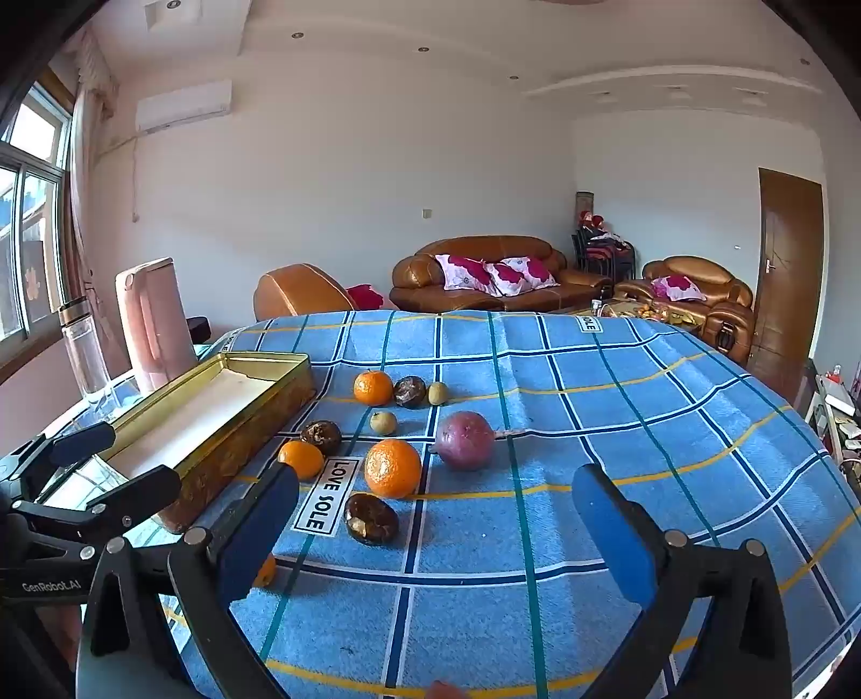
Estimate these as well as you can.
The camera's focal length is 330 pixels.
To focus on the large orange at (393, 464) instead of the pink kettle, should a photographer set the lens nearer or farther?
1) farther
2) nearer
-> 2
Looking through the back of a transparency of this image, is the pink kettle on the right or left of the large orange at (393, 464)?
1) left
2) right
-> 2
If the rule is 'grab the large orange at (393, 464) unless it is farther from the camera than the pink kettle', should the large orange at (393, 464) be grabbed?
1) no
2) yes
-> 2
Which side edge of the image is the pink kettle not nearer to than the large orange at (393, 464), left or right?
1) right
2) left
-> 1
If the image is split into two equal columns numbered 0 and 1 from the left, which holds the gold tray at (222, 455), column 0 or column 1?
1) column 1
2) column 0
-> 2
